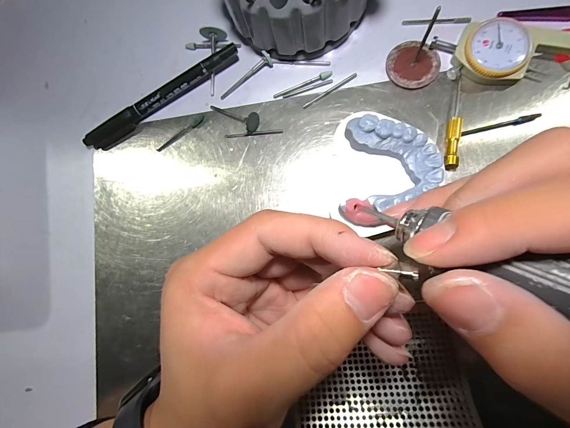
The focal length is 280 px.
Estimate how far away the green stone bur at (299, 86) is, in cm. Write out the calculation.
Edge pixels: (274, 98), (332, 71)
Real size parallel to the image plane ≈ 4.6 cm
Apparent size = √((332 - 274)² + (98 - 71)²) = 64 px
Distance from the camera = focal length · real size / apparent size = 280 · 4.6 / 64 = 20.1 cm
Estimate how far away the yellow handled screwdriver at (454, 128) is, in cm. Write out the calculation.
Edge pixels: (460, 74), (450, 170)
Real size parallel to the image plane ≈ 6.2 cm
Apparent size = √((460 - 450)² + (170 - 74)²) = 97 px
Distance from the camera = focal length · real size / apparent size = 280 · 6.2 / 97 = 17.9 cm
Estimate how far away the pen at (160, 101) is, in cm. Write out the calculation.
Edge pixels: (88, 147), (237, 48)
Real size parallel to the image plane ≈ 13.6 cm
Apparent size = √((237 - 88)² + (147 - 48)²) = 179 px
Distance from the camera = focal length · real size / apparent size = 280 · 13.6 / 179 = 21.3 cm
